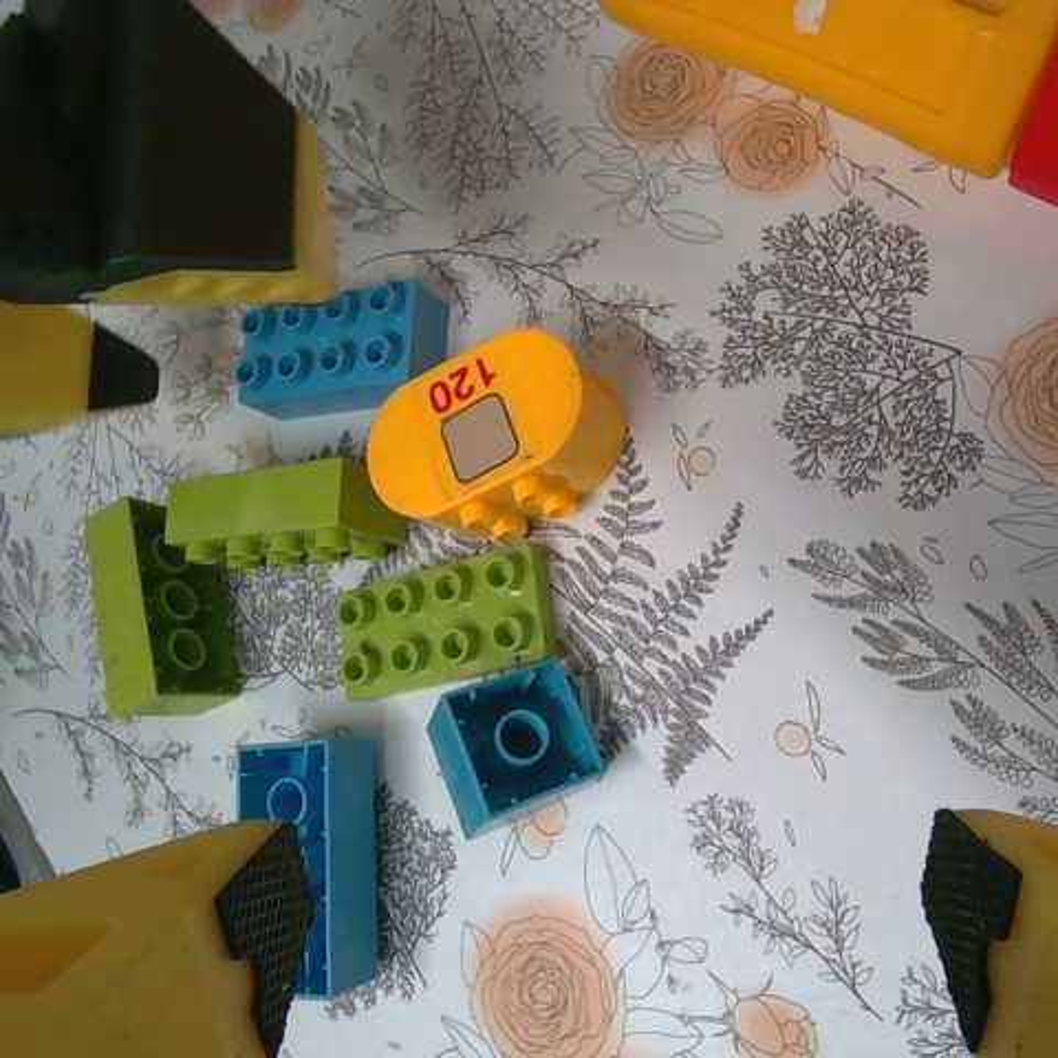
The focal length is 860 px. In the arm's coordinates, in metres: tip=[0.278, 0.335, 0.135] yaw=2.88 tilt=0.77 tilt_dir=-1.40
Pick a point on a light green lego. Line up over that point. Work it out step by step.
Light green lego: at (162, 607)
Where the gripper would land: (802, 795)
Gap right in the picture ≈ -0.181 m
Gap up in the picture ≈ 0.054 m
Picture right, in the arm's axes = (cos(yaw), sin(yaw)) = (cos(2.88), sin(2.88)) = (-0.966, 0.259)
Picture up, in the arm's axes = (-sin(yaw), cos(yaw)) = (-0.259, -0.966)
Move = gap right × picture right + gap up × picture up = -0.181 × (-0.966, 0.259) + 0.054 × (-0.259, -0.966) = (0.161, -0.099) m
Goal = tip + move = (0.278, 0.335) + (0.161, -0.099) = (0.439, 0.236) m
Length of the move = √(0.161² + (-0.099)²) = 0.189 m
Lined up to begin with (within 0.02 m)? 0.189 ≥ 0.02, so no
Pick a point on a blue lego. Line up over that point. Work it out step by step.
Blue lego: at (307, 783)
Where the gripper would land: (802, 795)
Gap right in the picture ≈ -0.126 m
Gap up in the picture ≈ 0.003 m
Picture right, in the arm's axes = (cos(yaw), sin(yaw)) = (cos(2.88), sin(2.88)) = (-0.966, 0.259)
Picture up, in the arm's axes = (-sin(yaw), cos(yaw)) = (-0.259, -0.966)
Move = gap right × picture right + gap up × picture up = -0.126 × (-0.966, 0.259) + 0.003 × (-0.259, -0.966) = (0.121, -0.036) m
Goal = tip + move = (0.278, 0.335) + (0.121, -0.036) = (0.399, 0.299) m
Length of the move = √(0.121² + (-0.036)²) = 0.126 m
Lined up to begin with (within 0.02 m)? 0.126 ≥ 0.02, so no
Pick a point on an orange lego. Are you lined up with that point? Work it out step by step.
Orange lego: at (499, 439)
Where the gripper would land: (802, 795)
Gap right in the picture ≈ -0.062 m
Gap up in the picture ≈ 0.086 m
Picture right, in the arm's axes = (cos(yaw), sin(yaw)) = (cos(2.88), sin(2.88)) = (-0.966, 0.259)
Picture up, in the arm's axes = (-sin(yaw), cos(yaw)) = (-0.259, -0.966)
Move = gap right × picture right + gap up × picture up = -0.062 × (-0.966, 0.259) + 0.086 × (-0.259, -0.966) = (0.038, -0.099) m
Goal = tip + move = (0.278, 0.335) + (0.038, -0.099) = (0.316, 0.236) m
Length of the move = √(0.038² + (-0.099)²) = 0.106 m
Lined up (within 0.02 m)? 0.106 ≥ 0.02, so no
